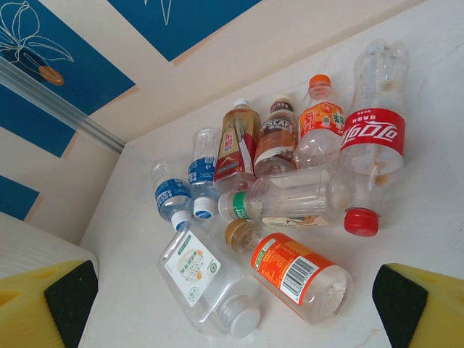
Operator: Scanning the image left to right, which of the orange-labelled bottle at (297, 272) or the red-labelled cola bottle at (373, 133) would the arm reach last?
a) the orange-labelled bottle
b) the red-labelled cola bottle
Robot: b) the red-labelled cola bottle
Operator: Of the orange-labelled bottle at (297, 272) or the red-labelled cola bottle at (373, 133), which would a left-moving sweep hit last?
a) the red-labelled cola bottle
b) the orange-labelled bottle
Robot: b) the orange-labelled bottle
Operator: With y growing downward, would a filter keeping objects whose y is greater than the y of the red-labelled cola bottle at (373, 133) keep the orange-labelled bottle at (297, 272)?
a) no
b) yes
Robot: b) yes
